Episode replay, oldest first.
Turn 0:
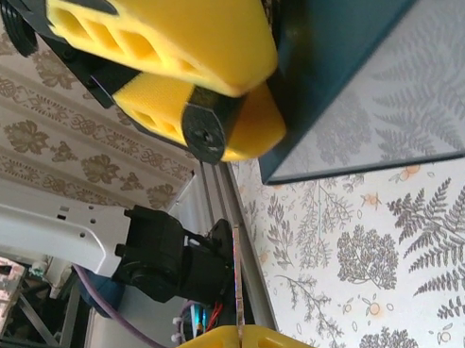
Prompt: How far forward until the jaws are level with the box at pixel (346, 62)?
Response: 12 mm

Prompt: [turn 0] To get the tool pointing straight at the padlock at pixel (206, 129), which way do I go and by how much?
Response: left: 9 mm; up: 48 mm

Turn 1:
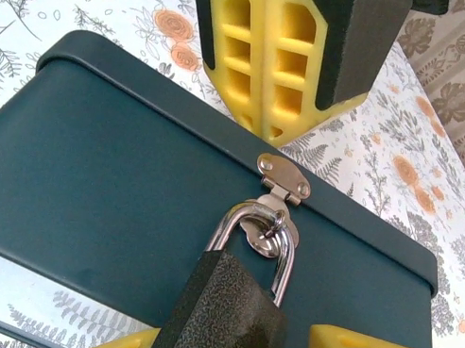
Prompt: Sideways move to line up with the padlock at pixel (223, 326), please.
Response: left: 4 mm

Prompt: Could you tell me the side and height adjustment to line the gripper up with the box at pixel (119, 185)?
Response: left: 33 mm; up: 34 mm

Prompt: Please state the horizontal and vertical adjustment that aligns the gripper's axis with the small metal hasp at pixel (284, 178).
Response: right: 16 mm; up: 27 mm

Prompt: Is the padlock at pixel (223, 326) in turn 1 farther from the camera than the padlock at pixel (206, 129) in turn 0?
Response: no

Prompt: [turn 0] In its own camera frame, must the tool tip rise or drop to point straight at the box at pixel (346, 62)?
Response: up

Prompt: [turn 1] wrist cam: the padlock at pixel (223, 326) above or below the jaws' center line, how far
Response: up: 15 mm

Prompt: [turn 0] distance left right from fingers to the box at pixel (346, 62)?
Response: right: 22 mm

